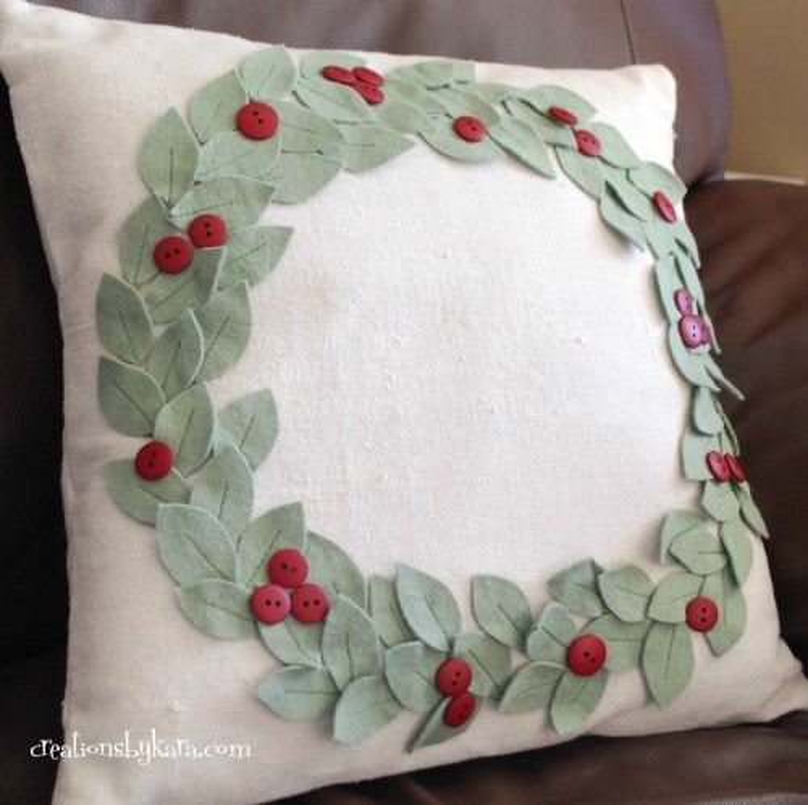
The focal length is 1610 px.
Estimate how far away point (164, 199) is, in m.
0.770
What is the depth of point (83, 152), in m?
0.777
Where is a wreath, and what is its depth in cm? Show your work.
Pixel: (228, 445)
Edge pixels: (199, 91), (582, 726)
Apparent size = sqrt((582 - 199)**2 + (726 - 91)**2) = 742 px
Real size ~ 35.7 cm
Depth = focal length * real size / apparent size = 1610 * 35.7 / 742 = 77.5 cm
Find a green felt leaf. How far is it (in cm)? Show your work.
Pixel: (225, 201)
Edge pixels: (172, 209), (273, 194)
Apparent size = sqrt((273 - 172)**2 + (209 - 194)**2) = 102 px
Real size ~ 4.9 cm
Depth = focal length * real size / apparent size = 1610 * 4.9 / 102 = 77.3 cm
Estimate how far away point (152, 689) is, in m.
0.731
